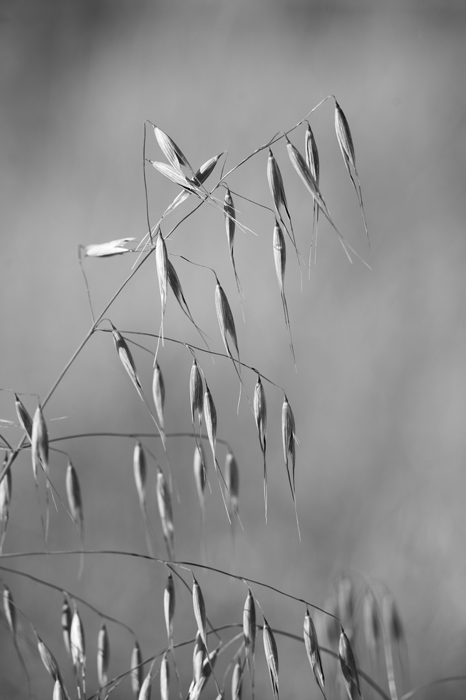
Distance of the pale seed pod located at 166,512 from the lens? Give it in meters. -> 0.293 meters
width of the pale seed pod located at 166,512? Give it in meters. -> 0.005 meters
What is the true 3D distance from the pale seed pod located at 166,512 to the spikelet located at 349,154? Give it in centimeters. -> 13.3 centimeters
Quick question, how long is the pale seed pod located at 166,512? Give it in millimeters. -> 32 millimeters
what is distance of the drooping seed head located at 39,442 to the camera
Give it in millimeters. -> 232 millimeters
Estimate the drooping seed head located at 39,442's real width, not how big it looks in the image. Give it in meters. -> 0.005 meters
